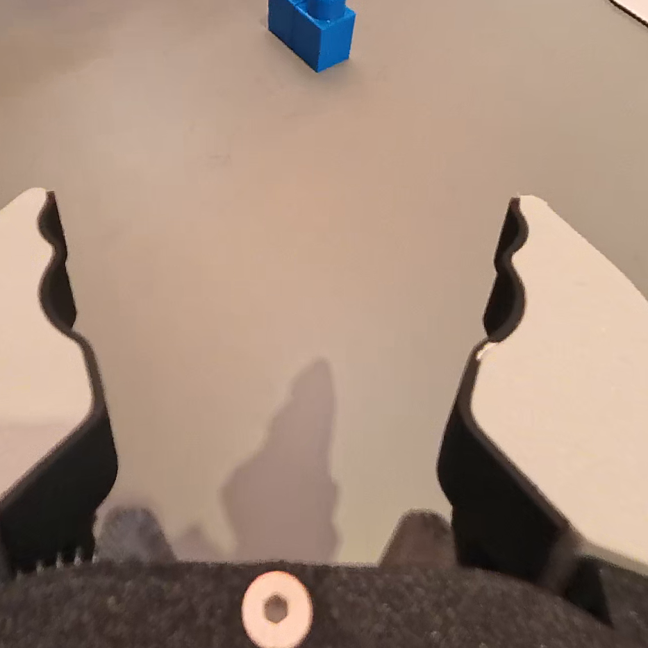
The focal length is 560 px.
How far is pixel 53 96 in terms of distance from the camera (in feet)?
1.14

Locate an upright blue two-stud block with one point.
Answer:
(311,19)

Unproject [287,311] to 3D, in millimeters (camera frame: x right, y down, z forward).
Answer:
(-21, -11, 299)

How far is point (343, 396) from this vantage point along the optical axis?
0.28 meters

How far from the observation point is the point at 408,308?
30.7cm

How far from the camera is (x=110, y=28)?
38.2cm

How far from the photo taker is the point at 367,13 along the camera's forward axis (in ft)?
1.36

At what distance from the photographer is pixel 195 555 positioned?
250mm

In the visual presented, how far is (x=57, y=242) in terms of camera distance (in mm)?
111

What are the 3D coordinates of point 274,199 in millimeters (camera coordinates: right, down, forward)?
(-31, -79, 329)

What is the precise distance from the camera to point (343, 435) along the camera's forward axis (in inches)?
10.86
